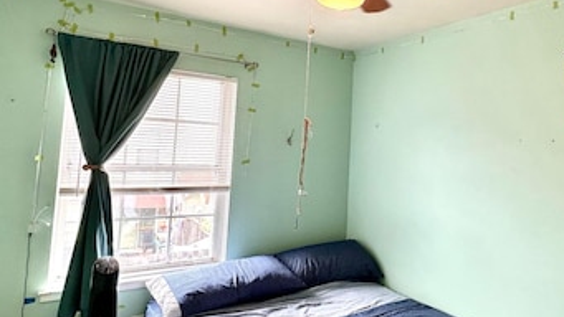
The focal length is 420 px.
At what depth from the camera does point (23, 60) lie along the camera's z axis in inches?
96.3

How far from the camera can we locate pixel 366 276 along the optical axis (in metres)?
3.11

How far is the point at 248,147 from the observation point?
3080 millimetres

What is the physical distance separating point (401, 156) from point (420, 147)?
0.66 ft

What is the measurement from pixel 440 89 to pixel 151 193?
1.99m

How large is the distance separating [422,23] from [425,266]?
163 centimetres

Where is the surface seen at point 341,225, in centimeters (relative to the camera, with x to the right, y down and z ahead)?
(52, 55, 349)

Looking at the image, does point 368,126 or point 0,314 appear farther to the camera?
point 368,126

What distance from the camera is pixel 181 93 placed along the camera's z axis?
287 centimetres

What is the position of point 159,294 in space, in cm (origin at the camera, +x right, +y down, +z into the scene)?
(-66, 76, 258)

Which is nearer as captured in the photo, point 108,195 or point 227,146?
point 108,195

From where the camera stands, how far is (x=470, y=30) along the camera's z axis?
239 cm

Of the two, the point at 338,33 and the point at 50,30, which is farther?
the point at 338,33

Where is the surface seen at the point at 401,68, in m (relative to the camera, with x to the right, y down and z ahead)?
(0.90, -0.68, 2.96)

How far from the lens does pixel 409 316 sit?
2521mm

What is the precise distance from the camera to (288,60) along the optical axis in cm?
317

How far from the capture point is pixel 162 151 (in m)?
2.84

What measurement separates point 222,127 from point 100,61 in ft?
2.85

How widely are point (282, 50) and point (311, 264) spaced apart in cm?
159

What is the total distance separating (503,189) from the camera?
2.24 m

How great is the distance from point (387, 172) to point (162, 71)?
1716 mm
